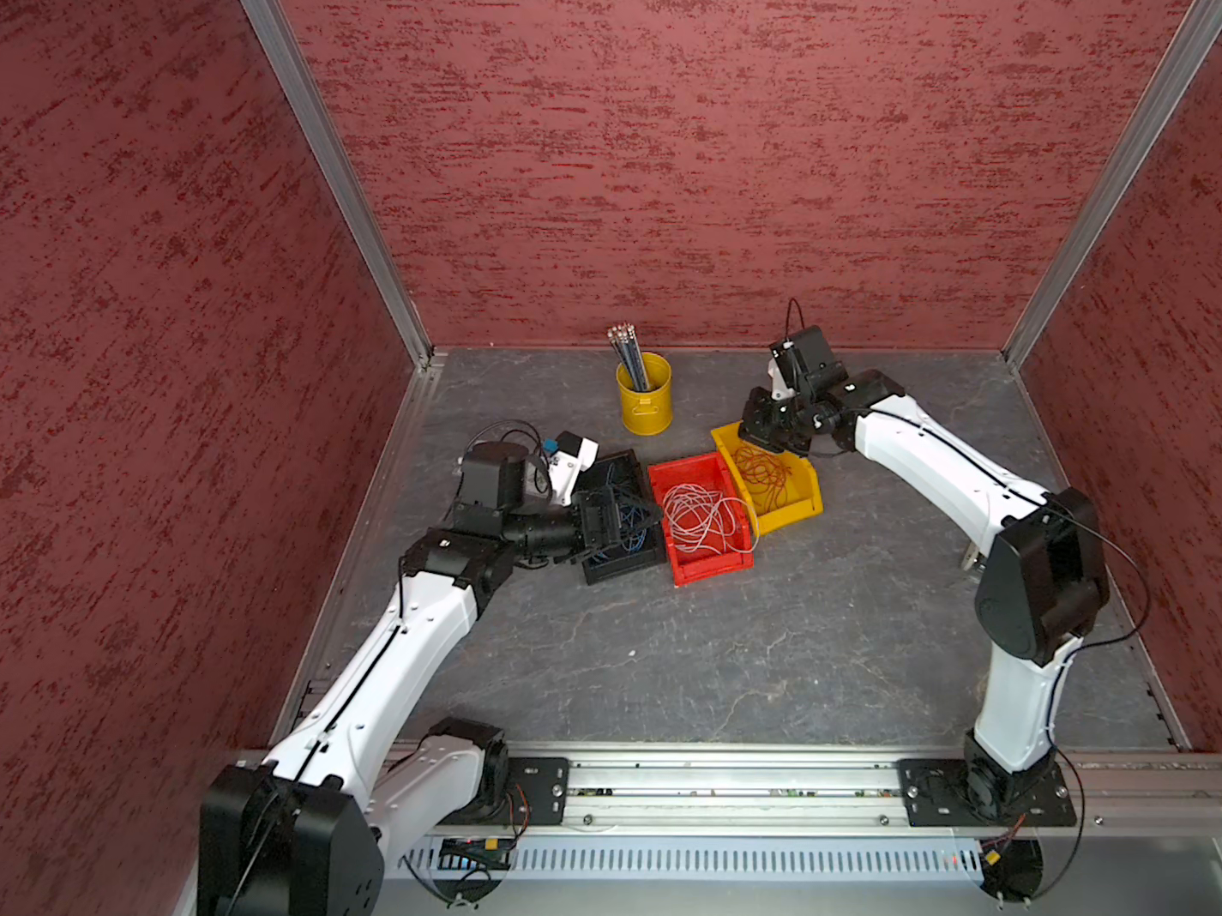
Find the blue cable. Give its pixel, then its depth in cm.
(629, 517), 94.9 cm
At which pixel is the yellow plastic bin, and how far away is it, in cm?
(781, 488), 103.7 cm
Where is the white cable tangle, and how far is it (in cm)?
(728, 619), 89.8 cm
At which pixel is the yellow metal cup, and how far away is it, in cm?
(651, 412), 104.4 cm
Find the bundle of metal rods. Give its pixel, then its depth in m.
(624, 336), 1.007 m
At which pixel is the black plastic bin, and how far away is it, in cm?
(639, 527), 69.7 cm
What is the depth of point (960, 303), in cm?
119.2
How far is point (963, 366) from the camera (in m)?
1.21
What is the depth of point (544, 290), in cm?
116.5
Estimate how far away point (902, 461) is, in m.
0.60
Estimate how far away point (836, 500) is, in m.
1.02
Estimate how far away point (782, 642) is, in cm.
87.9
